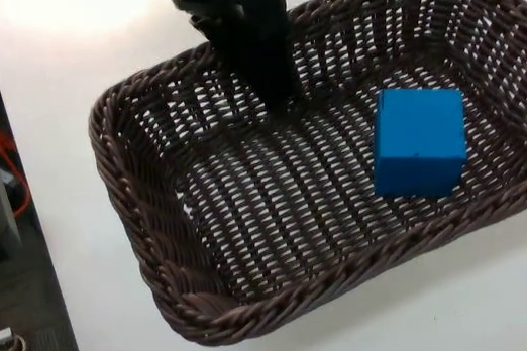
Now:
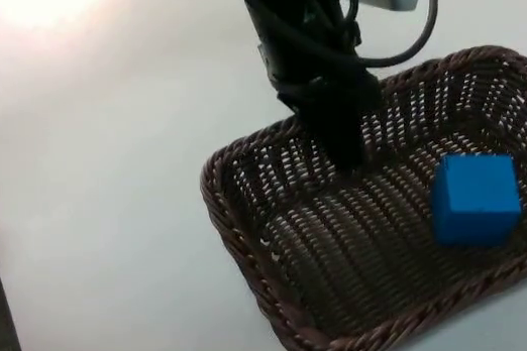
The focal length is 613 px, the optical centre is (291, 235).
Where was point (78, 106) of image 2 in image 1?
hidden
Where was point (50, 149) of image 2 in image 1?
hidden
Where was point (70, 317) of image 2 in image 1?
[116, 303]
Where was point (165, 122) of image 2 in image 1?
hidden
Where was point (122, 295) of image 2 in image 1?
hidden
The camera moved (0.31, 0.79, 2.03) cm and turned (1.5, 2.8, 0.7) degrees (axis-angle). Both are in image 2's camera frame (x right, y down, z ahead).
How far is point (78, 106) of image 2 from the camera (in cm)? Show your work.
Same point in image 1: hidden, so can't triangulate
Depth by eye ≈ 60.2 cm
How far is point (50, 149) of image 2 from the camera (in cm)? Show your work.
Same point in image 1: hidden, so can't triangulate
Depth by eye ≈ 57.0 cm
